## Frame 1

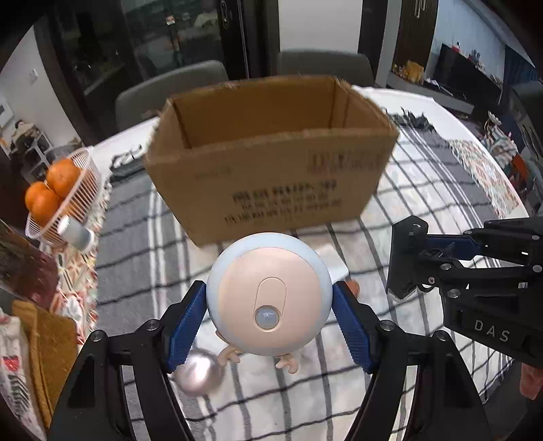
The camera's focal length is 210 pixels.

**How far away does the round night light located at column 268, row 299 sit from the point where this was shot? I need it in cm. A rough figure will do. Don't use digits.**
Ten centimetres

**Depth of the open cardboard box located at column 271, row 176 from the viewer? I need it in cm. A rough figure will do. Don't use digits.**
Eighteen centimetres

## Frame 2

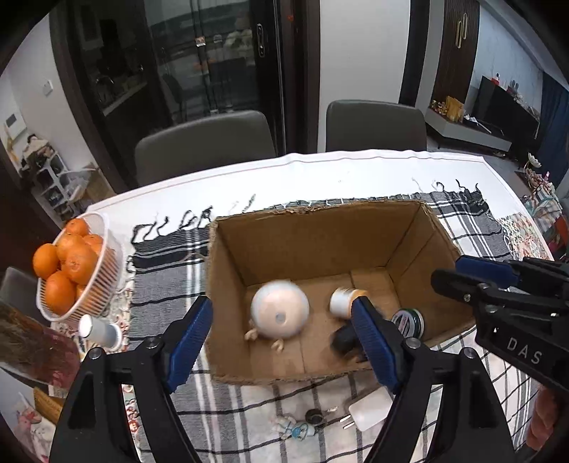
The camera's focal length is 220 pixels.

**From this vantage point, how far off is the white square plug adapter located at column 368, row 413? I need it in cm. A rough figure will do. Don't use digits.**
Nineteen centimetres

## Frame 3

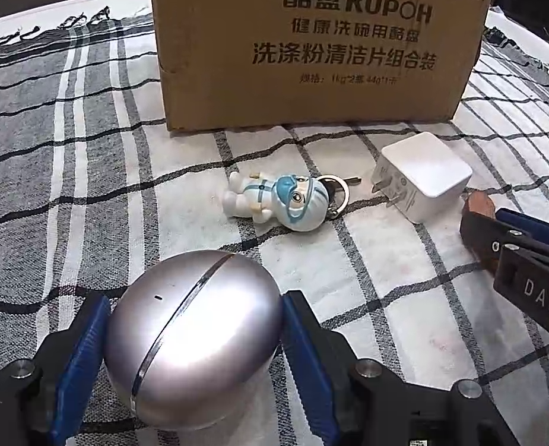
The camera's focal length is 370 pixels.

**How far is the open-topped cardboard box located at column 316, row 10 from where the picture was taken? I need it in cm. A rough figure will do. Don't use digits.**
Eighteen centimetres

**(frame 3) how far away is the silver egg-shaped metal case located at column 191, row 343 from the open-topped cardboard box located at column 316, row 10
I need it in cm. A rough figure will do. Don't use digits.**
Eighteen centimetres

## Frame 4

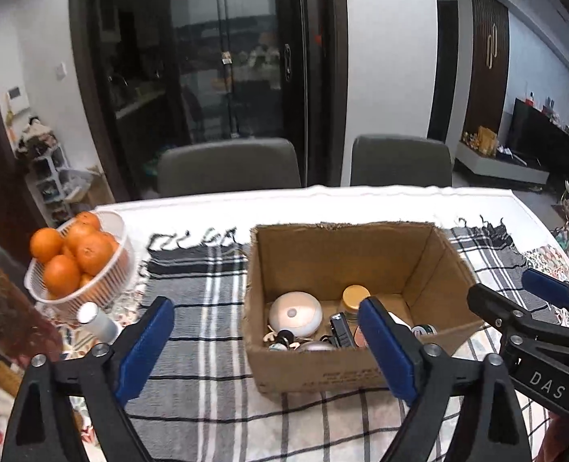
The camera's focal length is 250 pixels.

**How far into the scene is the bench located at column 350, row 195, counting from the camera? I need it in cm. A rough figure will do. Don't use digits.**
Sixty centimetres

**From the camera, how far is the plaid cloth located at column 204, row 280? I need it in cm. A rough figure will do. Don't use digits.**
Forty centimetres

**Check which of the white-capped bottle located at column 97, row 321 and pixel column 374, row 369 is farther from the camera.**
The white-capped bottle located at column 97, row 321

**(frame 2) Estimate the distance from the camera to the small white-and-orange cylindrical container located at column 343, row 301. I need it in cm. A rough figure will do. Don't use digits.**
Twenty-six centimetres

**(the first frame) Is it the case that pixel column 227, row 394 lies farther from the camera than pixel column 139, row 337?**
Yes

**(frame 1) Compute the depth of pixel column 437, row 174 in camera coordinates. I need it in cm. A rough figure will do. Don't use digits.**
Thirty-three centimetres

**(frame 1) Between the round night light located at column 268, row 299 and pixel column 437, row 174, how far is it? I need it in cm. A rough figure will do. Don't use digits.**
Forty-six centimetres

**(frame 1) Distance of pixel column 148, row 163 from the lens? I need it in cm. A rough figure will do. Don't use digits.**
Fourteen centimetres

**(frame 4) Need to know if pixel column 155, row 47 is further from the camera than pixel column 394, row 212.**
Yes

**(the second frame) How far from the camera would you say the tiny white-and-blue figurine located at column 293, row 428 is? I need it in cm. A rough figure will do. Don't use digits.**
Nineteen centimetres

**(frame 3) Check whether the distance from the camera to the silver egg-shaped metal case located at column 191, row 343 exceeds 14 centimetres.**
No

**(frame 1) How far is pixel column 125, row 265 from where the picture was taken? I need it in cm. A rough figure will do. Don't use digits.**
Twenty-six centimetres

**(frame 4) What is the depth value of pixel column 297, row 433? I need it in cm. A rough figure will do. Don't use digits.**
Twenty-two centimetres

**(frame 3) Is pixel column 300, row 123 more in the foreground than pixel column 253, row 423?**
No

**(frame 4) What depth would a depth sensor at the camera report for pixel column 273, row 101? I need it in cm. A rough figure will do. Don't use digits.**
One hundred thirty-two centimetres

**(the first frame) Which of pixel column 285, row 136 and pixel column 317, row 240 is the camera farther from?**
Pixel column 317, row 240

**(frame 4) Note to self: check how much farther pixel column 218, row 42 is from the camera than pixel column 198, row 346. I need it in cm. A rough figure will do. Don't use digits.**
Seventy-three centimetres

